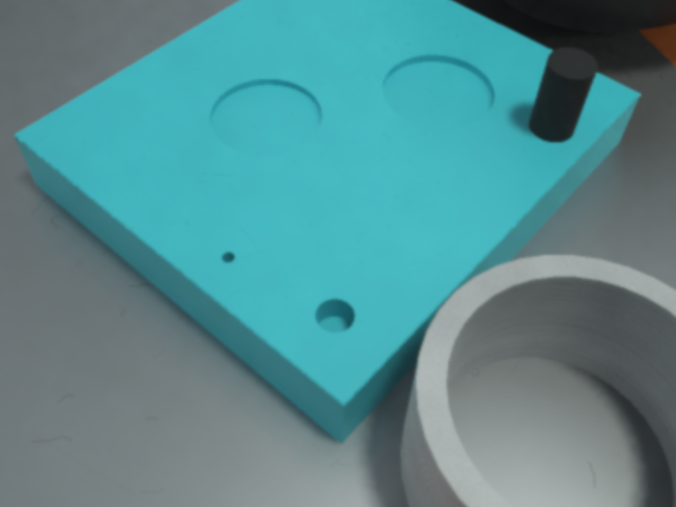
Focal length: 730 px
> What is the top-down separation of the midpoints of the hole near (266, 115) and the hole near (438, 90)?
roughly 7 cm
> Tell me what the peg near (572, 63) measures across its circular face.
roughly 2 cm
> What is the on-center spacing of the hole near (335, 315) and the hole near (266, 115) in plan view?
roughly 9 cm
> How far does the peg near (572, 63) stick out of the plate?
roughly 3 cm
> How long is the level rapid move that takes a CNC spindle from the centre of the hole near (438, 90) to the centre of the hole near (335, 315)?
roughly 11 cm
